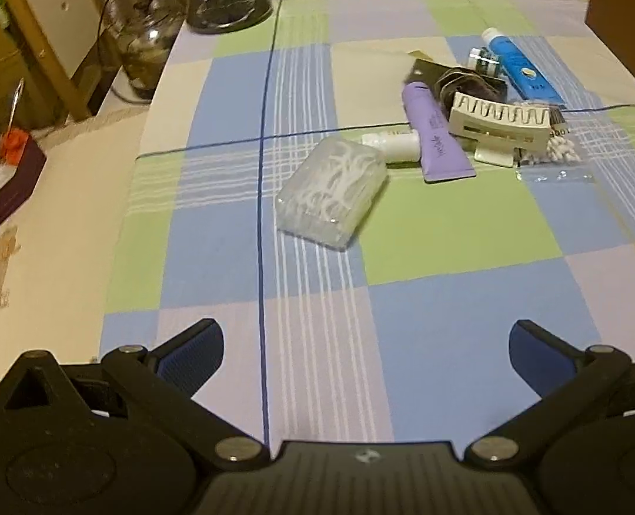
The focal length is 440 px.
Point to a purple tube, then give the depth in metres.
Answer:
[437,136], 0.343 metres

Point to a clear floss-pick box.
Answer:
(331, 192)

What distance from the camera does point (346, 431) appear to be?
0.762ft

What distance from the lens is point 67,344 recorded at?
57.9 cm

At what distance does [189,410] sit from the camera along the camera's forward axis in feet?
0.245

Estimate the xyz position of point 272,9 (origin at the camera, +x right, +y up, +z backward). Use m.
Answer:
(-0.072, 0.345, -0.545)

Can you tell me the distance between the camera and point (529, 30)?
47.4cm

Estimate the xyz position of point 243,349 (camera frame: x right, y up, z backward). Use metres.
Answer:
(-0.047, -0.058, -0.269)

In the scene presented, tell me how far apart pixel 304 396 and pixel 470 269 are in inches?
5.41

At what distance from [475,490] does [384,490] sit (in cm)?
1.3

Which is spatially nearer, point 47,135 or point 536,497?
point 536,497

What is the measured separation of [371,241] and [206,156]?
17.5cm

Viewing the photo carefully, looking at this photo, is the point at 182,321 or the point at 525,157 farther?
the point at 525,157

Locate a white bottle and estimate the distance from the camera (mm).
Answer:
[393, 146], 332 mm

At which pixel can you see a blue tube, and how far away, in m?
(524, 68), 0.392 m

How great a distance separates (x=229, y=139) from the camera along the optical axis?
1.282 feet

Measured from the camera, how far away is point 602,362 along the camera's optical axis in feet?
0.259

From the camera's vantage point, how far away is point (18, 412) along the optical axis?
6.4 centimetres

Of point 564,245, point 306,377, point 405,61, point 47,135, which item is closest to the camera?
point 306,377

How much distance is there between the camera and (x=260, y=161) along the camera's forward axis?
0.372m

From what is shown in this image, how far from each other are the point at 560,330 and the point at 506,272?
5.5cm
